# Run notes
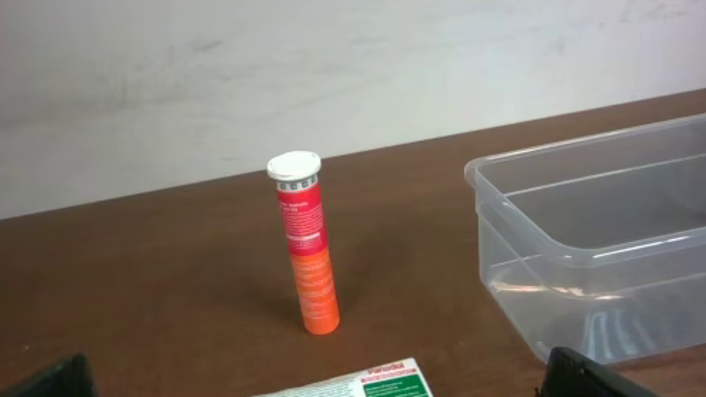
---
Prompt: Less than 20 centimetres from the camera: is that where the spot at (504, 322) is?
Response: No

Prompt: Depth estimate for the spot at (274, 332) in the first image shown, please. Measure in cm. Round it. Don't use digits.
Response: Thirty-five centimetres

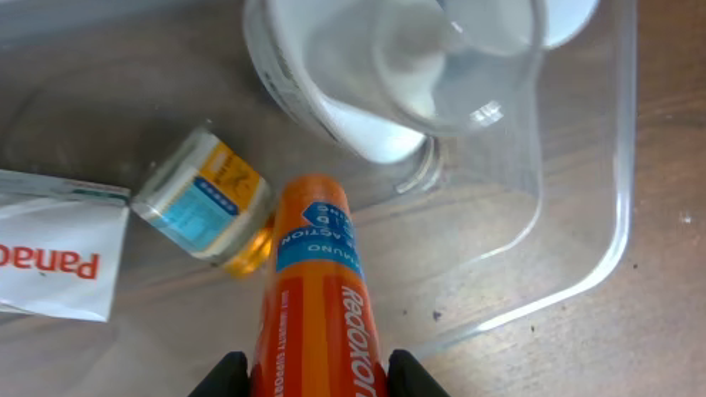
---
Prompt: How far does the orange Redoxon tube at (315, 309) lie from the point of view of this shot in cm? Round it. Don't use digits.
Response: Ten centimetres

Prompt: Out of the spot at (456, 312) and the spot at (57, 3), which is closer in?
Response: The spot at (57, 3)

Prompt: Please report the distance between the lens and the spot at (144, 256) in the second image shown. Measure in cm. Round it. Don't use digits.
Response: Twenty-one centimetres

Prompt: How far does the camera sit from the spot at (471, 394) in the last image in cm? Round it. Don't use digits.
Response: Thirty centimetres

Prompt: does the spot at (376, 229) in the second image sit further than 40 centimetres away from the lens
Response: No

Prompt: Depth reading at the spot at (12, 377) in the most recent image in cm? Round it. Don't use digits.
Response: Twenty-one centimetres

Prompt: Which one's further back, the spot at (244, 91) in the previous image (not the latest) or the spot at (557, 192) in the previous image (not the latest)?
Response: The spot at (244, 91) in the previous image (not the latest)

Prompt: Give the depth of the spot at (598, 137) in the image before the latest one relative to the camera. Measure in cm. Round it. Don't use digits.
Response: Thirty-six centimetres

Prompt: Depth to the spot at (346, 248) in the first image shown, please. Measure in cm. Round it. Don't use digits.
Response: Forty-four centimetres

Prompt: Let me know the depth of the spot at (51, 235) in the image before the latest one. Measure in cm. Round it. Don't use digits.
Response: Fifty-three centimetres

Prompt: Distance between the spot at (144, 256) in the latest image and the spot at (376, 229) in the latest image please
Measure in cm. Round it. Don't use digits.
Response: Eleven centimetres

